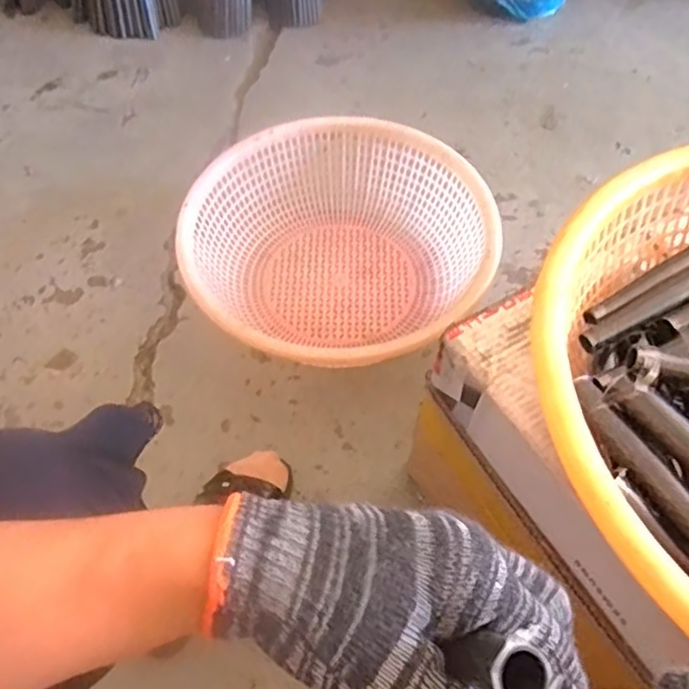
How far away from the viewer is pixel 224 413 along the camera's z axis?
0.82 metres

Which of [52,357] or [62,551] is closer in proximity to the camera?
[62,551]

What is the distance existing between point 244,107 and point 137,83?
8.34 inches

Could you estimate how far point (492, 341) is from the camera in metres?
0.53

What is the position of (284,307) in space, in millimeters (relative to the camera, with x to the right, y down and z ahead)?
(-84, -52, 900)

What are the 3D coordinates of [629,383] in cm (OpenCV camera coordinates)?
(18.2, 2.5, 41.0)

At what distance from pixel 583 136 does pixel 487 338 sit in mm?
724

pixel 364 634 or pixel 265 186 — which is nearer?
pixel 364 634

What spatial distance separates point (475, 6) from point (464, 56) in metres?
0.12

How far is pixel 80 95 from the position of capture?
1.14 m

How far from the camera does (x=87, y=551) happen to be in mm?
215

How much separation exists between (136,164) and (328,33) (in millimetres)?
477

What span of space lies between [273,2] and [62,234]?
0.63m

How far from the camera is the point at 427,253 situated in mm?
936

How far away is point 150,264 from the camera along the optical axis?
93.9 cm

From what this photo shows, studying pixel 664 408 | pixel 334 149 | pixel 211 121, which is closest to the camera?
pixel 664 408

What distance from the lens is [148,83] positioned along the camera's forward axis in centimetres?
116.9

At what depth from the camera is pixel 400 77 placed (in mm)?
1166

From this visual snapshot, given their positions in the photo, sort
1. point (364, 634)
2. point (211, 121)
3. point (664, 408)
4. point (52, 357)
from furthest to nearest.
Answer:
point (211, 121)
point (52, 357)
point (664, 408)
point (364, 634)

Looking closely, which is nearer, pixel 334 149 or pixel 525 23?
pixel 334 149

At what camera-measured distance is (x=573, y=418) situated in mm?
351

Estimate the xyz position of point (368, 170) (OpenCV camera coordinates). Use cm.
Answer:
(3.6, -26.0, 95.4)

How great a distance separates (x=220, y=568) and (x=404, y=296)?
0.72 metres
